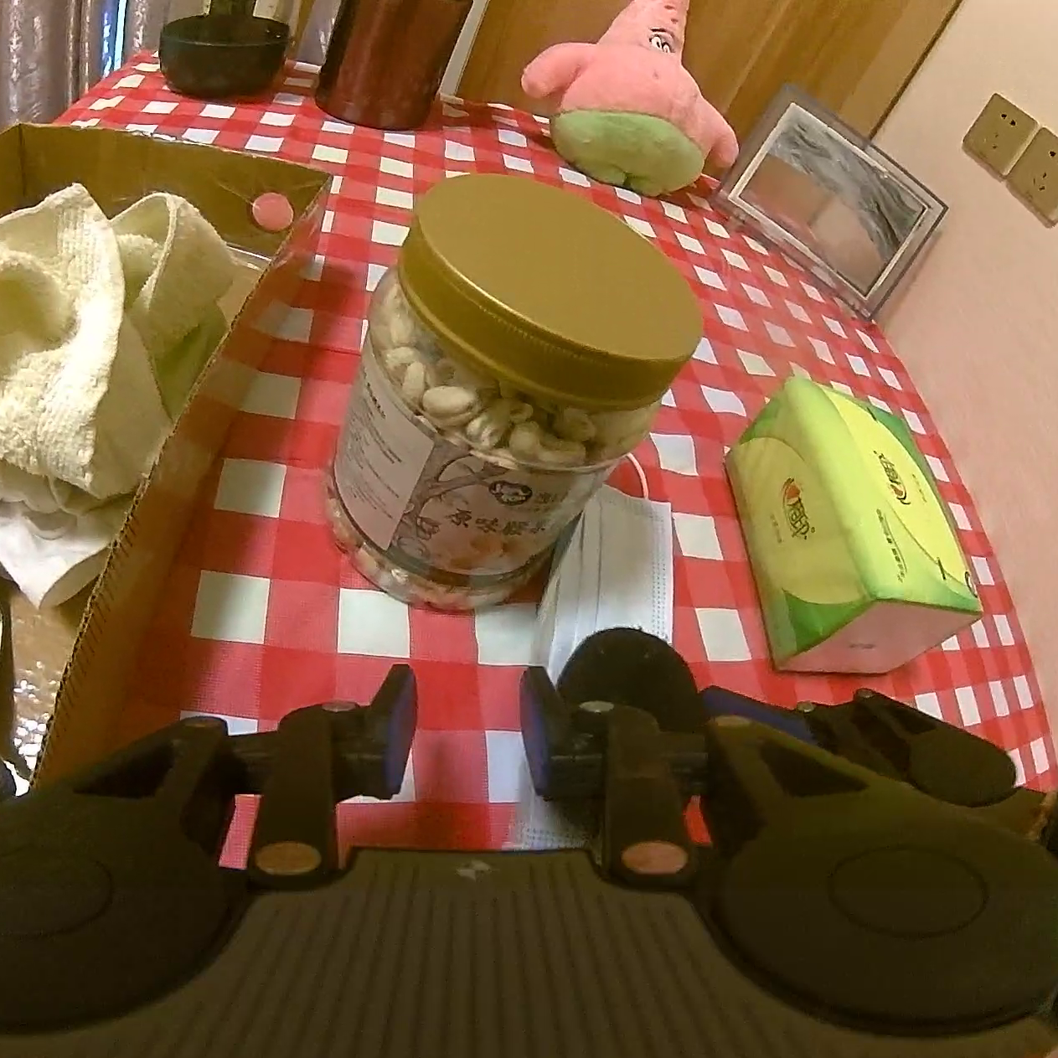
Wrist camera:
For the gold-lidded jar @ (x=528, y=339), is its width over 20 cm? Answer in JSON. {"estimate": false}
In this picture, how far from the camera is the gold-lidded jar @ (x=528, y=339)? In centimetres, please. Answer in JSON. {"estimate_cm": 14.6}
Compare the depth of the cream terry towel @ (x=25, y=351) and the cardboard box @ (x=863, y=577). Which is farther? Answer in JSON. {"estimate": "cardboard box"}
